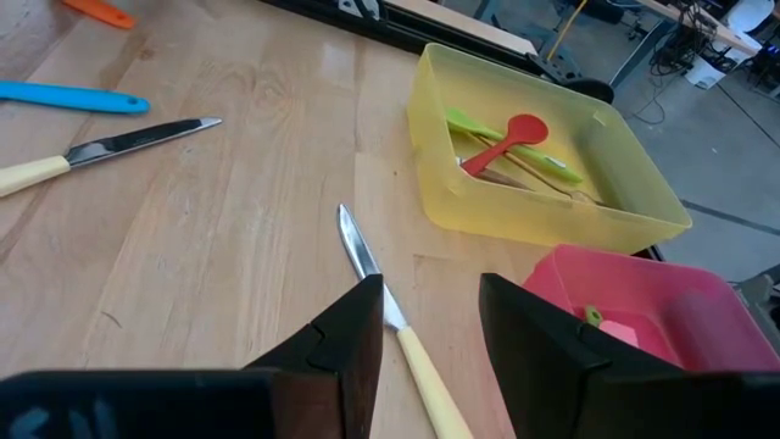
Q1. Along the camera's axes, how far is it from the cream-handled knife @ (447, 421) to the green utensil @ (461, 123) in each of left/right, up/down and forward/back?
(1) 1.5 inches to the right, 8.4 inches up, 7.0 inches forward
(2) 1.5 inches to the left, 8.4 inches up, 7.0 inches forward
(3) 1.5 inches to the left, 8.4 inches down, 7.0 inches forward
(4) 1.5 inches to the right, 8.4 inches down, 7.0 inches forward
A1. 1

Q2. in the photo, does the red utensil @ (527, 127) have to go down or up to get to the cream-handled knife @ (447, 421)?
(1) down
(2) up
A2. 1

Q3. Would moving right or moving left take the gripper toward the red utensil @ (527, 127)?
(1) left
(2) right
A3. 2

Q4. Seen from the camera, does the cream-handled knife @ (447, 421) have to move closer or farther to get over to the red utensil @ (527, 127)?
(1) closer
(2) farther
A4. 2

